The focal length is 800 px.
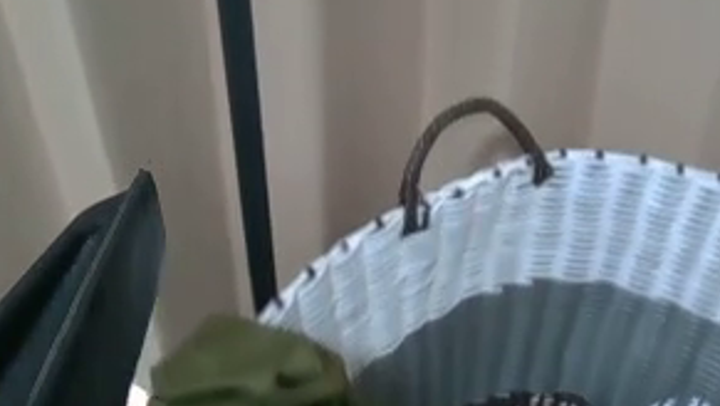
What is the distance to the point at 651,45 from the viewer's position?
2.408ft

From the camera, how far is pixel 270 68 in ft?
2.512

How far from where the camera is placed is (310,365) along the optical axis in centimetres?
49.6

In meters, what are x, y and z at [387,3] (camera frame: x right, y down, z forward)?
(0.026, -0.174, 0.715)

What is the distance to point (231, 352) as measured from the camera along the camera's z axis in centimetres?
49.2

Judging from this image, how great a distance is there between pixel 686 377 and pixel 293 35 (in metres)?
0.496

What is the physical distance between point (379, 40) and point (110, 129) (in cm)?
29.2

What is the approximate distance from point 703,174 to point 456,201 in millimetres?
218

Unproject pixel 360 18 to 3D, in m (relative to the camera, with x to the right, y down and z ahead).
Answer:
(0.002, -0.163, 0.727)

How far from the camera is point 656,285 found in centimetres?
74.9

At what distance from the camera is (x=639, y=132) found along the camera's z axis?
774mm

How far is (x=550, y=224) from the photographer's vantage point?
726 millimetres

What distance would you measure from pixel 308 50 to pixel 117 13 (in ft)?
0.572

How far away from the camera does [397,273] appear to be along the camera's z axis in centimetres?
65.8

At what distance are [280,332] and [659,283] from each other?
40.6 cm

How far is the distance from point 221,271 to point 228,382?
0.486m

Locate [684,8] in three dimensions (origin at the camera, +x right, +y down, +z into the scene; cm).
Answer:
(29.1, -17.4, 71.5)

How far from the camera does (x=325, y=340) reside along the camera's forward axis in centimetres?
61.8
